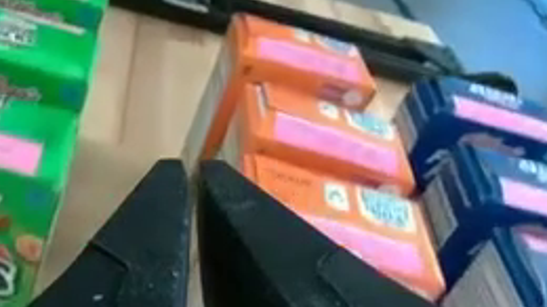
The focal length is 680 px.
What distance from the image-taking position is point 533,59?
12.038ft

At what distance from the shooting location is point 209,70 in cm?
64.8

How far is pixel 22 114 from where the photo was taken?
230 mm

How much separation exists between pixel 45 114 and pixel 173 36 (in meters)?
0.452

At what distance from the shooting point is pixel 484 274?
291mm

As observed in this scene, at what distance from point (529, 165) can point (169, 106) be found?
12.32 inches

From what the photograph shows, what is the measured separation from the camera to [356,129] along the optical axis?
306 mm

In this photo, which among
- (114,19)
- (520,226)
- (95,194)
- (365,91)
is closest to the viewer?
(520,226)

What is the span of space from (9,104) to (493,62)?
11.351 ft

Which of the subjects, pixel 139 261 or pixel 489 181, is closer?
pixel 139 261

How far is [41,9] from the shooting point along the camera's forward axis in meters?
0.316

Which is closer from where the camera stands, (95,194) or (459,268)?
(459,268)

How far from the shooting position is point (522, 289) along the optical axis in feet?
0.896

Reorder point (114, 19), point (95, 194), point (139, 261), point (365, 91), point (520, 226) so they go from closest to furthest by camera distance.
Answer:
point (139, 261), point (520, 226), point (365, 91), point (95, 194), point (114, 19)

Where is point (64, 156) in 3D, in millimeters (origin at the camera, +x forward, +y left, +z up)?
(227, 72, -1)

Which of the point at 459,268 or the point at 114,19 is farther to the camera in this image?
the point at 114,19

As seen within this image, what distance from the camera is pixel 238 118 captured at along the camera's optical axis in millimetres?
308

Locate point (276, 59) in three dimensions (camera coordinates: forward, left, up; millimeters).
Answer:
(344, -1, 47)

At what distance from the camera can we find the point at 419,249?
259mm

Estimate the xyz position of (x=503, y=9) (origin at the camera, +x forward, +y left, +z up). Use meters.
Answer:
(4.198, -1.302, 0.843)

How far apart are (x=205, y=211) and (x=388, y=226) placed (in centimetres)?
17.8

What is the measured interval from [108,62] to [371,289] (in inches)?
21.89

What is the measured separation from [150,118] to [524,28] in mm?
3874
